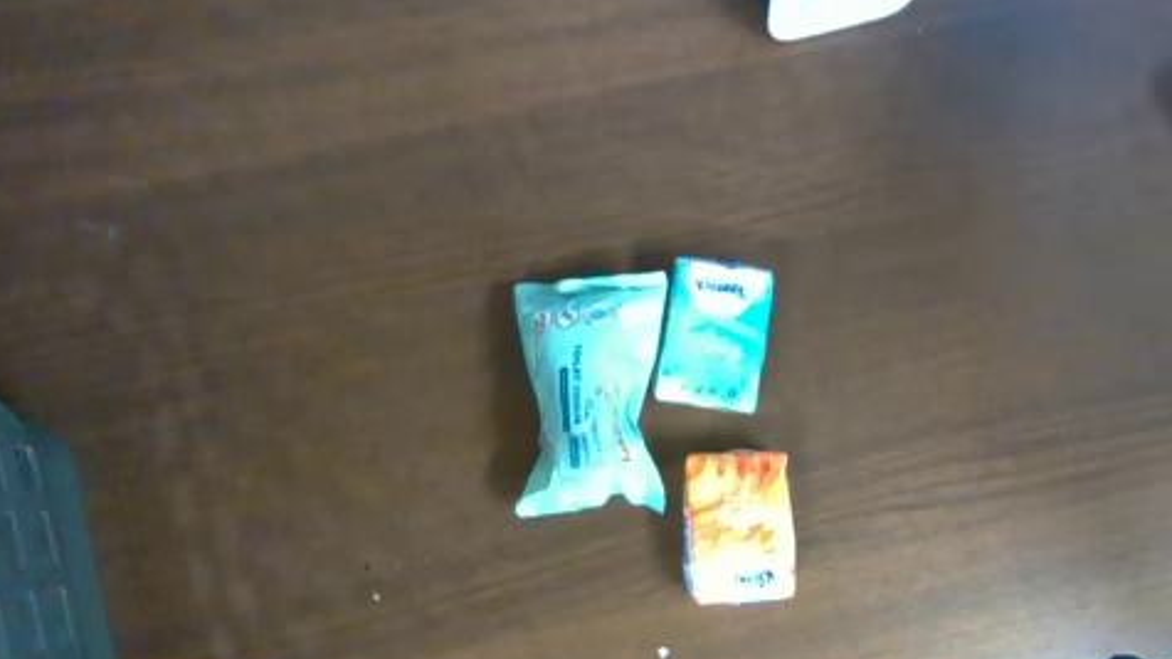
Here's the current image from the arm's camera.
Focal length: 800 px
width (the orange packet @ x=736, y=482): 5.6 centimetres
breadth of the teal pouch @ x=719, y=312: 5.0 centimetres
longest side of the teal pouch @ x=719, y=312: 7.3 centimetres
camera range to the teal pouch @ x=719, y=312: 41.1 centimetres
